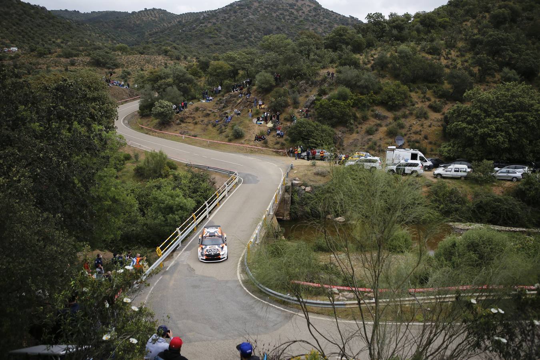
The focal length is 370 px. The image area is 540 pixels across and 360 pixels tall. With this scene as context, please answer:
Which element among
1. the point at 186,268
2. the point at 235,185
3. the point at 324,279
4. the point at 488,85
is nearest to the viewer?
the point at 324,279

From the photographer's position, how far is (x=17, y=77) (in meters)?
16.1

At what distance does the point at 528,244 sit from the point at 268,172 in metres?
20.6

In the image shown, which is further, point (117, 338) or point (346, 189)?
point (346, 189)

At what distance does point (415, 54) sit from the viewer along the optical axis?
176ft

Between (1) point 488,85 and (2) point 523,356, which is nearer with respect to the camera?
(2) point 523,356

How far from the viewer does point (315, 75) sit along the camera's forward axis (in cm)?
5028

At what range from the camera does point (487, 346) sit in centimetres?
752

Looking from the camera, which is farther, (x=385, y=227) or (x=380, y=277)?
(x=380, y=277)

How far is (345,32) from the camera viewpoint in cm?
6019

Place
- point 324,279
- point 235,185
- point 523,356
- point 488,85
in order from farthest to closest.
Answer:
point 488,85 → point 235,185 → point 324,279 → point 523,356

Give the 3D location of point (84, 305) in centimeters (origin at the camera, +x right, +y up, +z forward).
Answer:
(-393, -266, 791)

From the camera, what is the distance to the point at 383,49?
55.5 metres

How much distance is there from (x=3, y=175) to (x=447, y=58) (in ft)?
187

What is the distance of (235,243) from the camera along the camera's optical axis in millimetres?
20938

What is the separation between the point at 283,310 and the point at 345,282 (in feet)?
9.03

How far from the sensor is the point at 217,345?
480 inches

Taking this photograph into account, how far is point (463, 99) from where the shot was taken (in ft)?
152

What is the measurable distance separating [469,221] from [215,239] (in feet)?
68.7

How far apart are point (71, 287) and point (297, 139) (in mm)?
33376

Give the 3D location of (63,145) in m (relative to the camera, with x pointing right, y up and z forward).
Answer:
(-8.39, 1.42, 15.20)

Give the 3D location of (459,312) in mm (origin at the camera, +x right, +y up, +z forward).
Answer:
(4371, -3044, 8617)

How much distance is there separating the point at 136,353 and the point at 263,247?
5.61 meters
